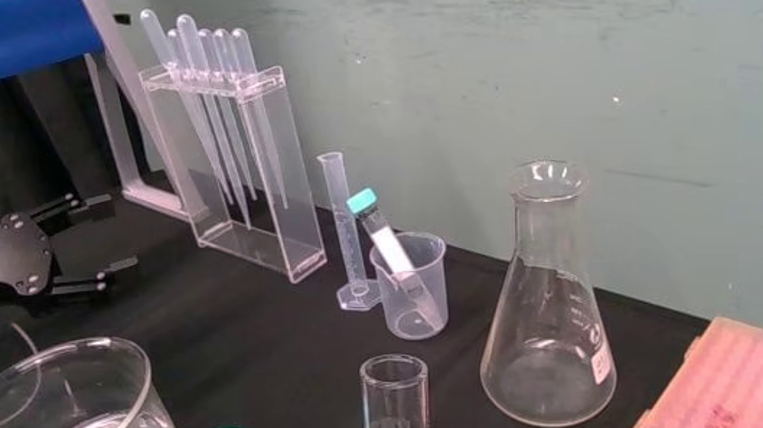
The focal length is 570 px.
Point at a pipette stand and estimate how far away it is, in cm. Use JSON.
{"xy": [256, 97], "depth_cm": 45.4}
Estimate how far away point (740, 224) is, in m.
0.609
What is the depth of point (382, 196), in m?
0.998
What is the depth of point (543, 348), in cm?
32.9
